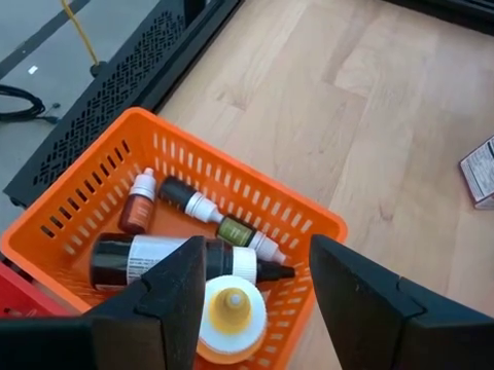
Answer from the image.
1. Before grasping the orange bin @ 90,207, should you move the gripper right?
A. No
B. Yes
A. No
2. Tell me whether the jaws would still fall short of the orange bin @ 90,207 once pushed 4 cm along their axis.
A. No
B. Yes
B. Yes
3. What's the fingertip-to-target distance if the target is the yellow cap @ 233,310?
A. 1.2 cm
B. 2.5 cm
B. 2.5 cm
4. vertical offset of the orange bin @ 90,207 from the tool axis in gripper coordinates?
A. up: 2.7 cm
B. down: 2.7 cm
B. down: 2.7 cm
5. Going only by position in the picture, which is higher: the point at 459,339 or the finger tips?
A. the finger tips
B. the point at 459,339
A. the finger tips
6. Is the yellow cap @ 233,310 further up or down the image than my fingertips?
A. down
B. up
A. down
